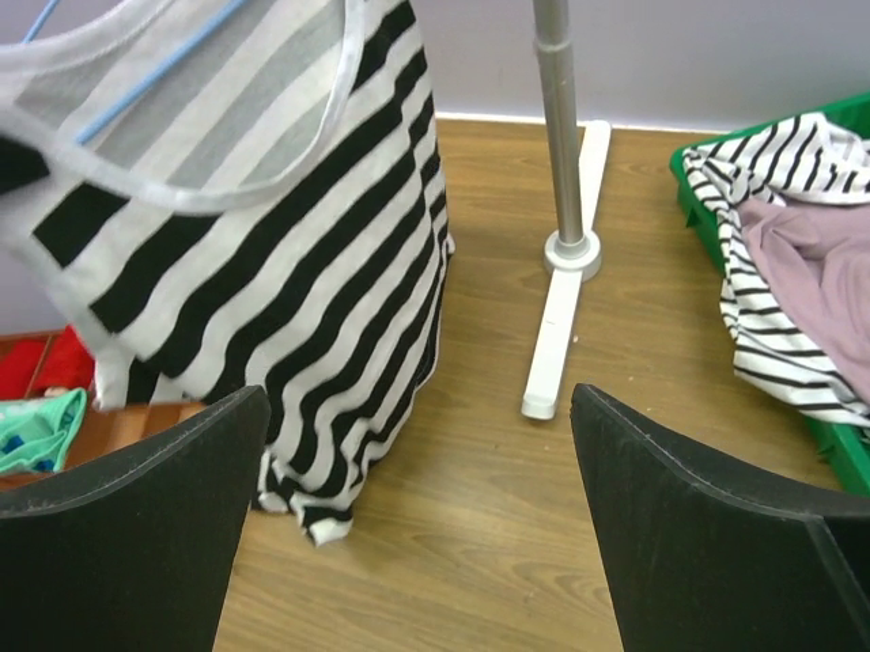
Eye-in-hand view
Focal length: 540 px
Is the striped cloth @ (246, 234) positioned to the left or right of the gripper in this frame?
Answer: Left
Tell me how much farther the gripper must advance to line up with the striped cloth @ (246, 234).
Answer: 15.2 centimeters
